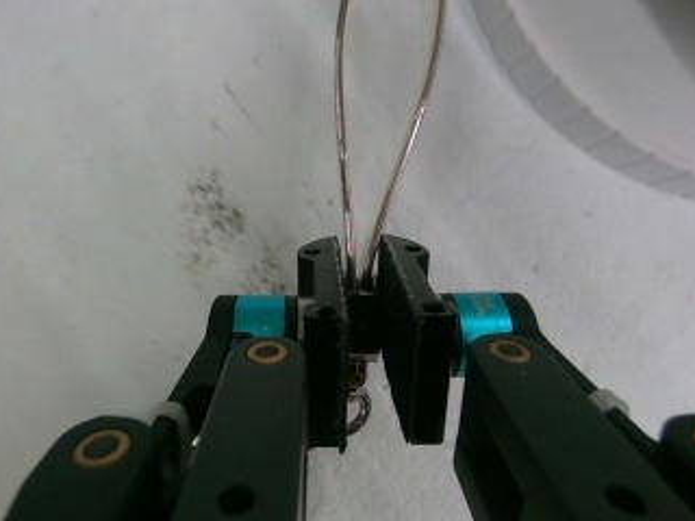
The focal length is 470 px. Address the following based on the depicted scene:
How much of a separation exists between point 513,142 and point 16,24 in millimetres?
142

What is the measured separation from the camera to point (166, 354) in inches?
4.97

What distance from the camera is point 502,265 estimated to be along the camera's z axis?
134mm

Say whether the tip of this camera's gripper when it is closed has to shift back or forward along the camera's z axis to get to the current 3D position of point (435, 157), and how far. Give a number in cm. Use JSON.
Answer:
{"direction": "forward", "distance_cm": 2.1}

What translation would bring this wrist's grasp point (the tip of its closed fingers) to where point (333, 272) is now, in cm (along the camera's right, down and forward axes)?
(-0.3, -0.6, -2.0)

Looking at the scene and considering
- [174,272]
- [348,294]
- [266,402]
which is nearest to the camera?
[266,402]

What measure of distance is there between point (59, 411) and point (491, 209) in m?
0.132

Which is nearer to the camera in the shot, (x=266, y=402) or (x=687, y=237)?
(x=266, y=402)

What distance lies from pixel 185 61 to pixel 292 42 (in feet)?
0.098

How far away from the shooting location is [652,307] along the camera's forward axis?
0.138 m

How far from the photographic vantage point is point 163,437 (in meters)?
0.058

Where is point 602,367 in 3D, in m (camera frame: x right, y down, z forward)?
(0.071, 0.030, 0.137)

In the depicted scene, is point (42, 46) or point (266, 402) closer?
point (266, 402)

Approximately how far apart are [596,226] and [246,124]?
0.333 feet

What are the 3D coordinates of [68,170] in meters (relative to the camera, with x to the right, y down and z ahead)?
(-0.077, -0.025, 0.124)

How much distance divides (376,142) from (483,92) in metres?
0.033

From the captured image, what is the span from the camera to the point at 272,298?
89mm

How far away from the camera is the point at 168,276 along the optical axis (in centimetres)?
12.6

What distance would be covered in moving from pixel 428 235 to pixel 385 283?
39mm

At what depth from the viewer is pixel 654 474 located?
5.2cm

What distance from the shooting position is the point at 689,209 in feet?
0.460

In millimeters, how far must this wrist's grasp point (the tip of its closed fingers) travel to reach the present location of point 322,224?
27

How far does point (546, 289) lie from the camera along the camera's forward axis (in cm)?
13.5

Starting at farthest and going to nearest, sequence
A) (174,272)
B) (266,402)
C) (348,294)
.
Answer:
(174,272)
(348,294)
(266,402)

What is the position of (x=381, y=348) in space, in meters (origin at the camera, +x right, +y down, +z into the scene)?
(0.007, 0.019, 0.104)

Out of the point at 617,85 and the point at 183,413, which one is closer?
the point at 183,413

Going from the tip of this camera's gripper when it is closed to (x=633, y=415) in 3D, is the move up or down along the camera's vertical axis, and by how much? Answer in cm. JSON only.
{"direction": "down", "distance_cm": 3.5}
